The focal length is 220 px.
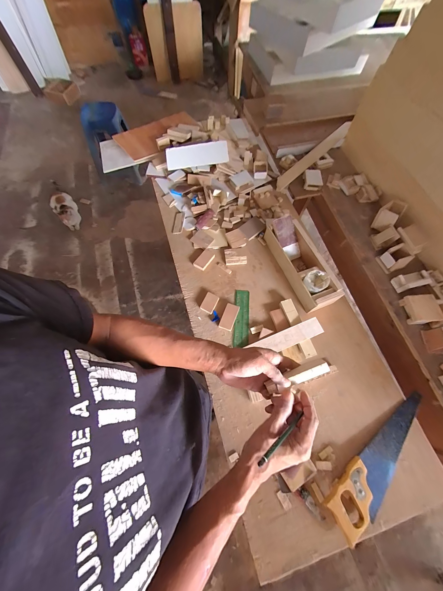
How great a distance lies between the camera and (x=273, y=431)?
0.314 metres

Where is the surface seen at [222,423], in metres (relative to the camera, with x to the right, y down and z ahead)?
(0.004, 0.344, 0.585)

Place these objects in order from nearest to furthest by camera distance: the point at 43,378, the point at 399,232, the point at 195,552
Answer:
the point at 43,378 < the point at 195,552 < the point at 399,232

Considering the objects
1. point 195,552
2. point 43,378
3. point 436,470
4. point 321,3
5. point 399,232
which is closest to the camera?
point 43,378

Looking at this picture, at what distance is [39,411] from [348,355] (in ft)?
2.427

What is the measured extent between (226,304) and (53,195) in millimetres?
1721

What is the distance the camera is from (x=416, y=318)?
2.116 feet

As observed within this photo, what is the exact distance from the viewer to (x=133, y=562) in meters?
0.189

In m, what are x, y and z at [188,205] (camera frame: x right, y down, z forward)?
(-0.129, -0.350, 0.842)

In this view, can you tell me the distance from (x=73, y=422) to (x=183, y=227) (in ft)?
2.378

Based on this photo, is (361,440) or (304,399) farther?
(361,440)

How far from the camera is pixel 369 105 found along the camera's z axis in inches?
32.33

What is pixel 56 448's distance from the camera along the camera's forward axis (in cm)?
16.5

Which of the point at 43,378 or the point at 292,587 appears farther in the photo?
the point at 292,587

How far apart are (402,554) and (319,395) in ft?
4.296

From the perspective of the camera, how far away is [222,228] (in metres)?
0.823

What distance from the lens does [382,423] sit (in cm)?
59.2

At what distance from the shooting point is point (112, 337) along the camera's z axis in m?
0.375

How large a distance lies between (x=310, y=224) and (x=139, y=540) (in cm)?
196.2

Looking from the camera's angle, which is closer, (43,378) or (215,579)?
(43,378)

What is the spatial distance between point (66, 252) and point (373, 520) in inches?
82.10

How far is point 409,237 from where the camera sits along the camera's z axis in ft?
2.350

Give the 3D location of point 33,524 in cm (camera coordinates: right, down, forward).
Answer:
(-11.9, 14.6, 13.8)
